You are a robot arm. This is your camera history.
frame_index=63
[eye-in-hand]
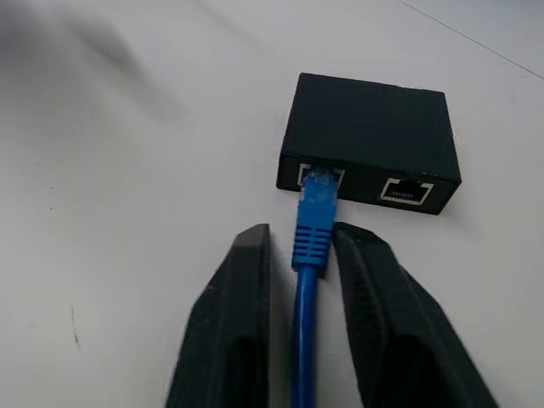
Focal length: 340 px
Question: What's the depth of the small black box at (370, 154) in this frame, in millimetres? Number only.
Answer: 105

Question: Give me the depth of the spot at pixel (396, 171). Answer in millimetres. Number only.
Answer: 104

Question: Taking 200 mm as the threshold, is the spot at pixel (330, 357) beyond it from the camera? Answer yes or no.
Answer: No.

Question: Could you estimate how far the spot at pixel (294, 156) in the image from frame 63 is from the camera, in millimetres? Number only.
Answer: 103

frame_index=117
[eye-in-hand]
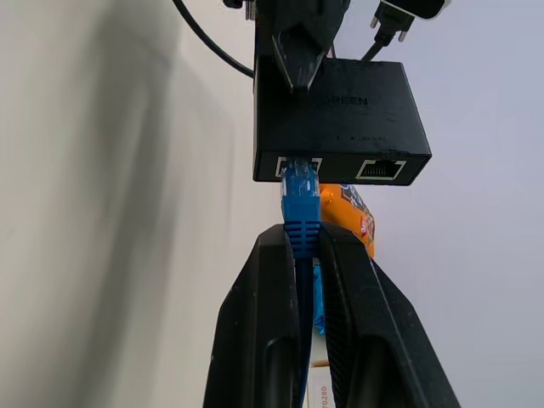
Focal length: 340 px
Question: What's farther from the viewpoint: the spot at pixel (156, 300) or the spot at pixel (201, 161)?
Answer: spot at pixel (201, 161)

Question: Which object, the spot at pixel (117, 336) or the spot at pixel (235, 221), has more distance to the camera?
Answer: spot at pixel (235, 221)

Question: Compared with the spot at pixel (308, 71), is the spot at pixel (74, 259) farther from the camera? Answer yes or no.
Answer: Yes.

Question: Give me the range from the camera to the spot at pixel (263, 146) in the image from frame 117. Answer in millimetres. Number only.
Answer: 102

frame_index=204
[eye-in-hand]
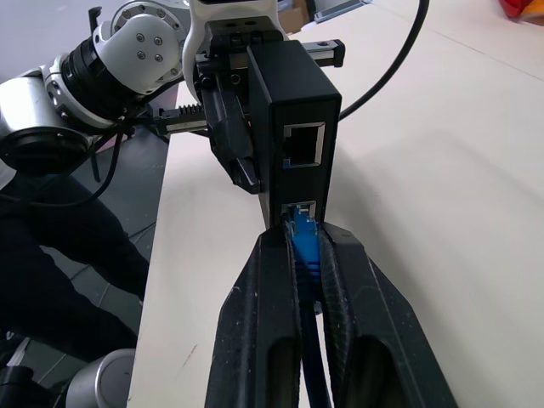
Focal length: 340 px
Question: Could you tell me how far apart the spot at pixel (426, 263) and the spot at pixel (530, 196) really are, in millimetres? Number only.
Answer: 88

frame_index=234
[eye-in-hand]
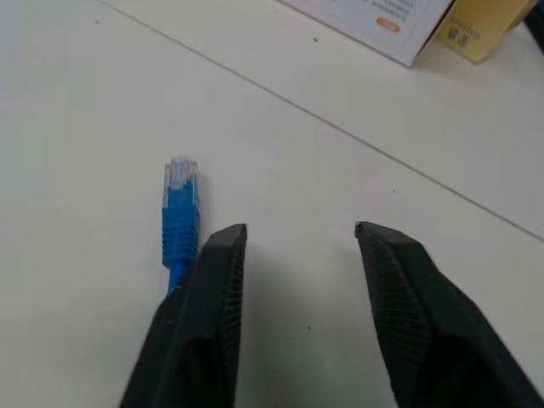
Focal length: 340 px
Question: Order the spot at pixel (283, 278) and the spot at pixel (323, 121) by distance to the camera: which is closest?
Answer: spot at pixel (283, 278)

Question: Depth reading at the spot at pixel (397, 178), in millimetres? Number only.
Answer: 175

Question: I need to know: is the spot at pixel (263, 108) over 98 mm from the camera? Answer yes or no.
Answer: Yes.

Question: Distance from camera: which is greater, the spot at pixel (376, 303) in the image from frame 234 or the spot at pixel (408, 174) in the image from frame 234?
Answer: spot at pixel (408, 174) in the image from frame 234

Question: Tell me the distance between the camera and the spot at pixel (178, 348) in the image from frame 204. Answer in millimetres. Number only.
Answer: 237

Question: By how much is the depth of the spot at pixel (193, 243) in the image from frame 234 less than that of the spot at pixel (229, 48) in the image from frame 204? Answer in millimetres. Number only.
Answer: 34

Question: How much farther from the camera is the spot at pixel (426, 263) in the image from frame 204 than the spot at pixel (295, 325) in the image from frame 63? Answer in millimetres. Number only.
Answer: 128

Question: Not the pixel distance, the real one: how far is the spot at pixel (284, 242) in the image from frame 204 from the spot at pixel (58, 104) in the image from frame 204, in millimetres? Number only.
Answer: 243

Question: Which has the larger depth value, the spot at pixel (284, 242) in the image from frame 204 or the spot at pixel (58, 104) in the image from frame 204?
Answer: spot at pixel (58, 104) in the image from frame 204

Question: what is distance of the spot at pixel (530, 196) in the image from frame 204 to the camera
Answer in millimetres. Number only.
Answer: 225

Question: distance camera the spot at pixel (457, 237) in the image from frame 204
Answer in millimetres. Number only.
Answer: 220

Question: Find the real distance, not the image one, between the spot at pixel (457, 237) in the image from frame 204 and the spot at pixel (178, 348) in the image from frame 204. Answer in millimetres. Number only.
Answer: 206

